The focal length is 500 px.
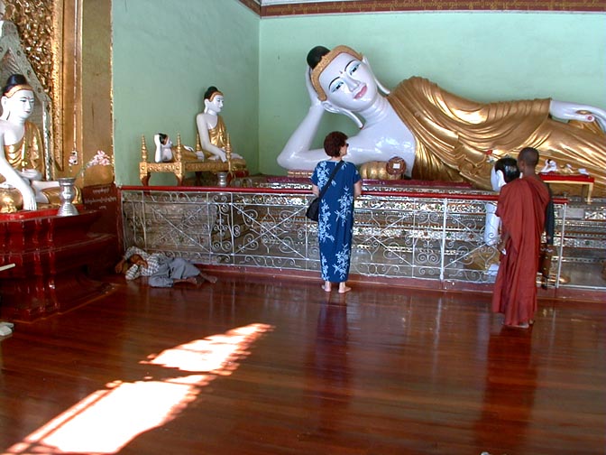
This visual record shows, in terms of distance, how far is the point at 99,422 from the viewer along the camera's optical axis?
1.72 meters

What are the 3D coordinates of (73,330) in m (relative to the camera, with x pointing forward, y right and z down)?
(2.59, -1.20, 0.54)

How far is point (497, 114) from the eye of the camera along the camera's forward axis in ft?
16.0

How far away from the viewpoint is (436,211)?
156 inches

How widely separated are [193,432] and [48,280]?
1739 millimetres

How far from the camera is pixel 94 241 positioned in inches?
124

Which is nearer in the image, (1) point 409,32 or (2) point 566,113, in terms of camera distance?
(2) point 566,113

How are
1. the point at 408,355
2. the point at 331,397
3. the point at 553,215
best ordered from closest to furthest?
1. the point at 331,397
2. the point at 408,355
3. the point at 553,215

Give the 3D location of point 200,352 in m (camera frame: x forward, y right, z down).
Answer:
(2.33, -0.48, 0.59)

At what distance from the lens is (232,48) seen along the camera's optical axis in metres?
5.75

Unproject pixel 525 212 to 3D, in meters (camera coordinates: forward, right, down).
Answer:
(2.63, 1.18, -0.08)

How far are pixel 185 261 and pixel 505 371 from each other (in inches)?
90.5

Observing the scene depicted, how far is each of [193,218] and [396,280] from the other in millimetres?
1642

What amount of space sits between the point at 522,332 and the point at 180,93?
3592mm

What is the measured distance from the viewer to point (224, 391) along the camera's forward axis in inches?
76.5

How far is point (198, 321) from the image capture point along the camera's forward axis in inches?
108

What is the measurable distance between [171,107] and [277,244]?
1.58m

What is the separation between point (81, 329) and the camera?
2.61 m

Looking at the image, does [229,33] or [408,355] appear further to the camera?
[229,33]

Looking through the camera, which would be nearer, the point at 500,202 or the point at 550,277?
the point at 500,202

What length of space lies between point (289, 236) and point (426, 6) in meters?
3.42

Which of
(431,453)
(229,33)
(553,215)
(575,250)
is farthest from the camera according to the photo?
(229,33)

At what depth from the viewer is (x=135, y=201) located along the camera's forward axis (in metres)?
3.94
